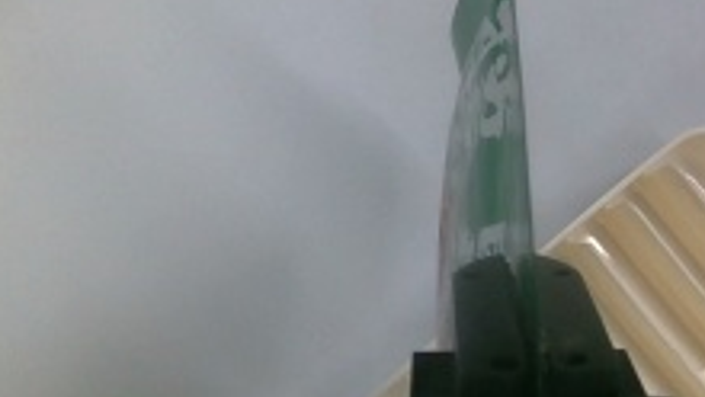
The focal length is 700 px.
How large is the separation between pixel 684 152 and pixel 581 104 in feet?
0.215

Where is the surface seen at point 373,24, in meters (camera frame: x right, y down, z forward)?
(0.012, -0.088, 0.368)

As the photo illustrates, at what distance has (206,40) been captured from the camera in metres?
0.382

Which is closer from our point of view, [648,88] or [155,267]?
[648,88]

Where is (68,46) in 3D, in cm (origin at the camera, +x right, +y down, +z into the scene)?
(-14.4, -7.7, 39.4)

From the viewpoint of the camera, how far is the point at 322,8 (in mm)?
373

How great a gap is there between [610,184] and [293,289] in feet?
0.571

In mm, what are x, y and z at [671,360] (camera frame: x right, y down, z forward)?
(159, 80, 325)

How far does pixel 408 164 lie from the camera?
362 mm

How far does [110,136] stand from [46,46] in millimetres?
57

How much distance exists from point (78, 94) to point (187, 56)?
0.061m

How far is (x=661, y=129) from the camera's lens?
34.8cm

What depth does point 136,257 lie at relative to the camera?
382 mm

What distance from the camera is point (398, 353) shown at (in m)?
0.357

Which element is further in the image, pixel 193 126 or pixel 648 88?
pixel 193 126

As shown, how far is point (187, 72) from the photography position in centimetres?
38.2

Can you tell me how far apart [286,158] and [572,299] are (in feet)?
0.921

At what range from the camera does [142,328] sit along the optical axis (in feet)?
1.248

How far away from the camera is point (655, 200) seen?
0.312 m

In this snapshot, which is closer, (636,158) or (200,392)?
(636,158)

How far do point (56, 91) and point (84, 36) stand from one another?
0.105 ft
